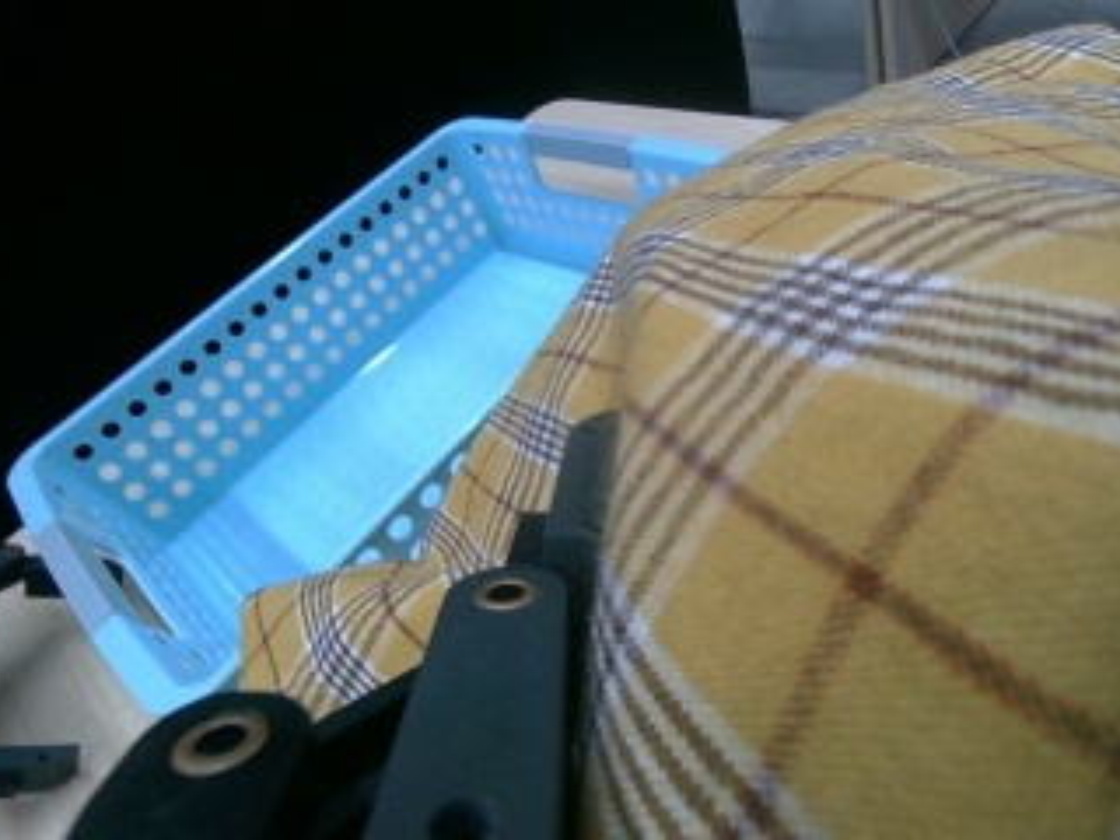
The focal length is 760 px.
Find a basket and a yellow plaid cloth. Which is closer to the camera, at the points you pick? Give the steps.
Basket: at (250, 467), depth ~ 41.6 cm
Yellow plaid cloth: at (1055, 505), depth ~ 4.9 cm
Comparison: 4.9 < 41.6
Closer: yellow plaid cloth
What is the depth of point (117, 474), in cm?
36.9
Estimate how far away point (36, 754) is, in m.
0.305
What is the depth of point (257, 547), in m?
0.378
